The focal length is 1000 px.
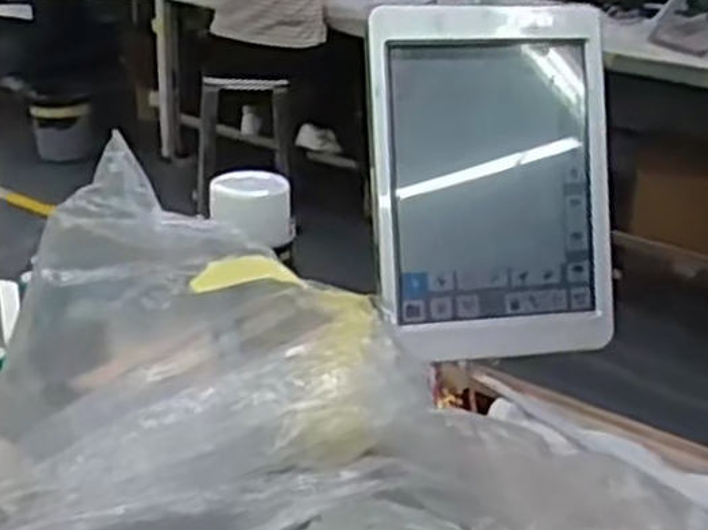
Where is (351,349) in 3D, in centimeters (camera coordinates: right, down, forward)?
(-0.1, 3.5, 41.2)

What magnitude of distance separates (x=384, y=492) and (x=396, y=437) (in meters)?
0.023

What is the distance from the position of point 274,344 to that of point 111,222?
0.124 meters

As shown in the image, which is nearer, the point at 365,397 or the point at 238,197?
the point at 365,397

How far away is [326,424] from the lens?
404 mm

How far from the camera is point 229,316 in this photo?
1.538ft

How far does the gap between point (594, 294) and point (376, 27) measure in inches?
8.41

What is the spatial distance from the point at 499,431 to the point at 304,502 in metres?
0.098

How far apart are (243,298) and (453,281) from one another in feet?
0.584

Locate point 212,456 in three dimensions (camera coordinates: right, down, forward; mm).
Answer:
(-57, 77, 405)

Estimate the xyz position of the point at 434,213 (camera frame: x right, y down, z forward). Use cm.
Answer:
(4.8, -3.1, 59.6)

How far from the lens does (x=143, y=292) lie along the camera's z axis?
50.5 centimetres

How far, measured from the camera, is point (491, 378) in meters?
0.864

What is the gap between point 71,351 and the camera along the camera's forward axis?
54.0 centimetres

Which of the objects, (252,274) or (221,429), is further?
(252,274)

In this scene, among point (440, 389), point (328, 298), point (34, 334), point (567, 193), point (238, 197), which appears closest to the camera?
point (328, 298)

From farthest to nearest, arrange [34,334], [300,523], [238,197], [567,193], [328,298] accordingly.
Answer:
[238,197] > [567,193] > [34,334] > [328,298] > [300,523]

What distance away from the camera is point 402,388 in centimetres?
42.0

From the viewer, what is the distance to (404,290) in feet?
1.966

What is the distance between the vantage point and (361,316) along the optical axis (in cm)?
43.5

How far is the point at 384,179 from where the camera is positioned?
1.926ft

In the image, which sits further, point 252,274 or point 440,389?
point 440,389

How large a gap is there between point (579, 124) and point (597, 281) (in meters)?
0.099
